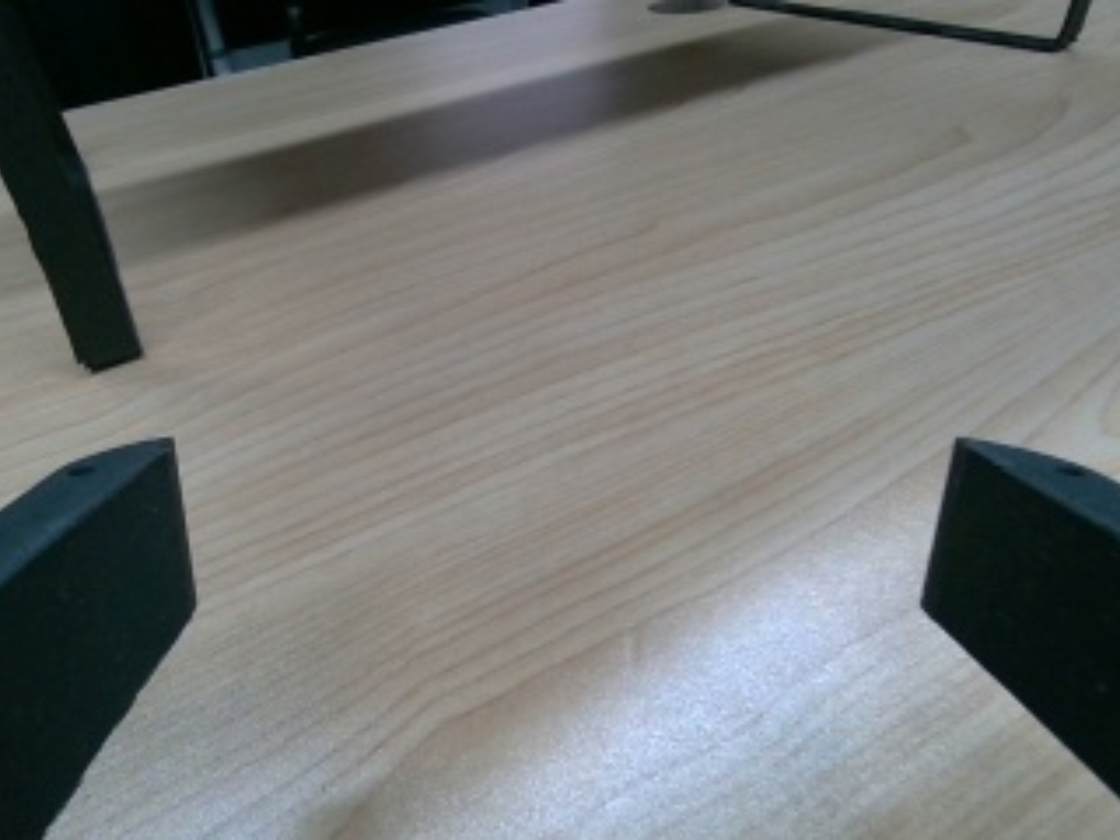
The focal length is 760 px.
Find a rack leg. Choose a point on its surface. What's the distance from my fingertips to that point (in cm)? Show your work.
Where the fingertips would meet: at (544, 471), depth ≈ 11.4 cm
Rack leg: at (54, 194), depth ≈ 23.3 cm
Forward = object depth - fingertip depth = 23.3 - 11.4 = 11.9 cm
Right of the fingertips ≈ -14.1 cm
Down from the fingertips ≈ -7.7 cm
Total distance = sqrt(forward^2 + right^2 + down^2) = sqrt(11.9^2 + (-14.1)^2 + (-7.7)^2) = 20.0 cm
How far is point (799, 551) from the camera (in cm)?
18.4
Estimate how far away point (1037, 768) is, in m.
0.140
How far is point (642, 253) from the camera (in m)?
0.305
